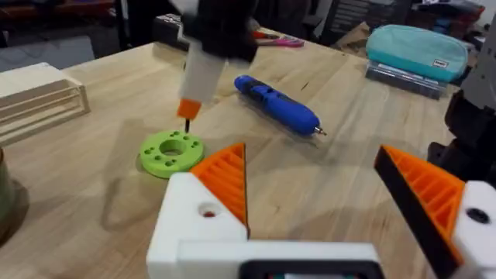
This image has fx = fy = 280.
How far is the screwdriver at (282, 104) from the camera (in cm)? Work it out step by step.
True size ≈ 4.5 cm
Edge pixels: (274, 117), (288, 96)
Size in the image = √((288 − 274)² + (117 − 96)²) = 25 px
Depth = focal length × true size ÷ size in the image = 280 × 4.5 ÷ 25 = 50.4 cm
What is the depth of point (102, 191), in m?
0.350
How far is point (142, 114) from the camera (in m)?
0.491
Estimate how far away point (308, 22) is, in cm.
140.5
